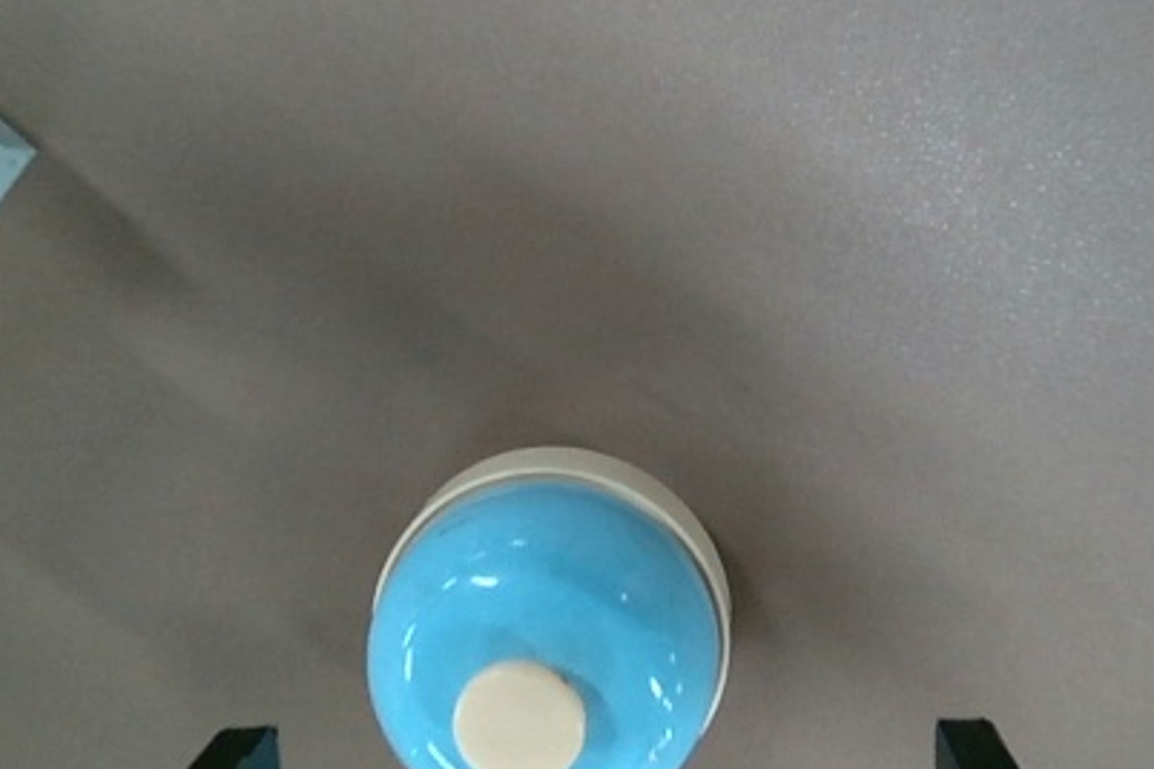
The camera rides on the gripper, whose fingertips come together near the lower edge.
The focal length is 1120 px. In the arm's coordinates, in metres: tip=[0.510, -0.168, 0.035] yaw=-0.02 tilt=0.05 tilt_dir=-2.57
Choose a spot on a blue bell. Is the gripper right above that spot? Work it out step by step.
Blue bell: at (535, 638)
Spot straight below the gripper: (610, 725)
Gap right in the picture ≈ -0.011 m
Gap up in the picture ≈ 0.014 m
Picture right, in the arm's axes = (cos(yaw), sin(yaw)) = (cos(-0.02), sin(-0.02)) = (1.000, -0.020)
Picture up, in the arm's axes = (-sin(yaw), cos(yaw)) = (0.020, 1.000)
Move = gap right * picture right + gap up * picture up = -0.011 * (1.000, -0.020) + 0.014 * (0.020, 1.000) = (-0.011, 0.014) m
Goal = tip + move = (0.510, -0.168) + (-0.011, 0.014) = (0.499, -0.154) m
Distance to move = sqrt((-0.011)^2 + 0.014^2) = 0.018 m
Lined up (within 0.02 m)? 0.018 < 0.02, so yes
